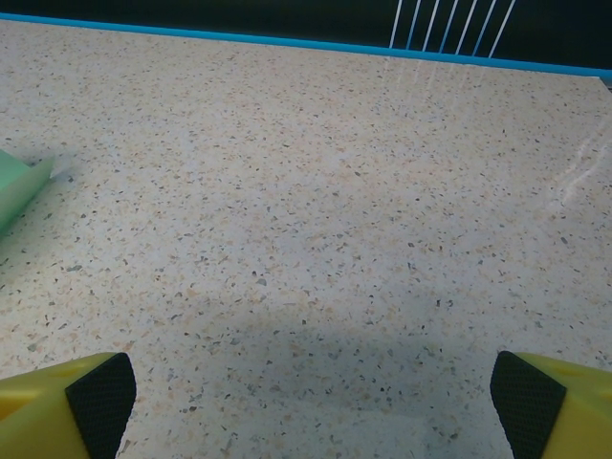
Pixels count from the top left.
How far to the left or right of where the gripper is pointing is the creased mint-green paper plane?
1) left: 168 mm 2) right: 168 mm

1)

Please tell me the depth of the creased mint-green paper plane as seen from the camera.
1) 138 mm 2) 336 mm 3) 523 mm 4) 216 mm

4)

Please report the up or down distance, in the wrist camera image, between the gripper's pointing line and the creased mint-green paper plane. Report lengths in millimetres.

Up: 4 mm.

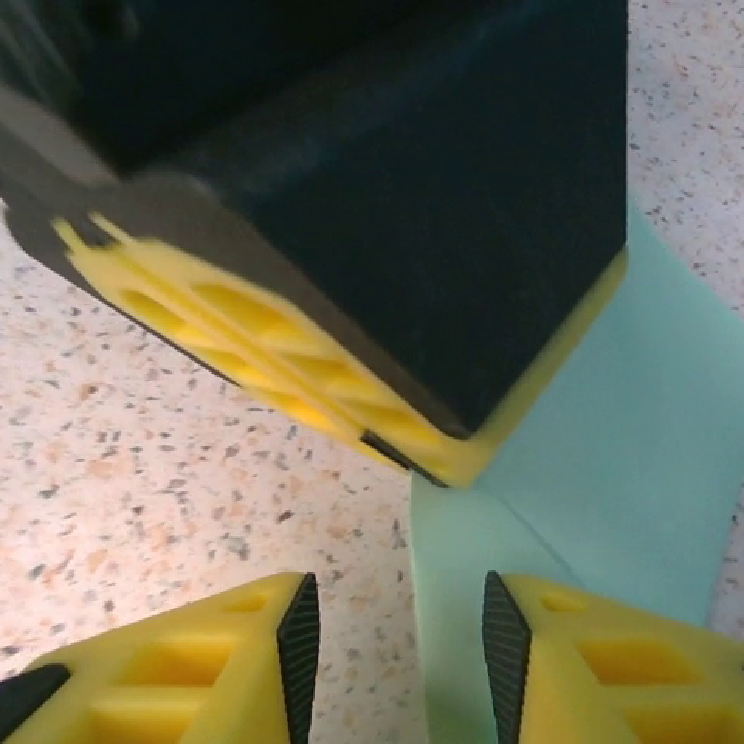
How far to the left or right of where the gripper is pointing is the mint-green paper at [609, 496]?
1) right: 52 mm 2) left: 52 mm

1)

Please tell me the depth of the mint-green paper as seen from the camera.
1) 262 mm 2) 49 mm 3) 150 mm 4) 86 mm

3)

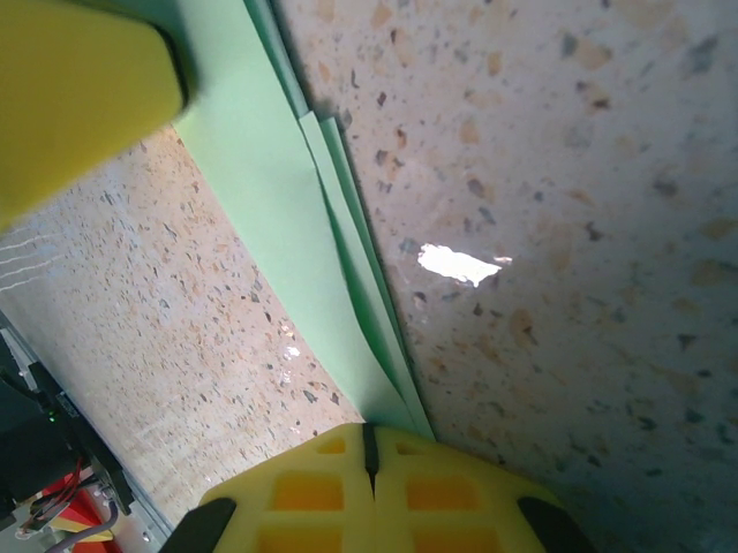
How far to the left or right of where the gripper is pointing is the paper at [373, 313]? Report lengths in millimetres.

Left: 1 mm.

Please tell me the depth of the paper at [373, 313] as seen from the camera.
1) 78 mm 2) 23 mm 3) 143 mm 4) 42 mm

1)

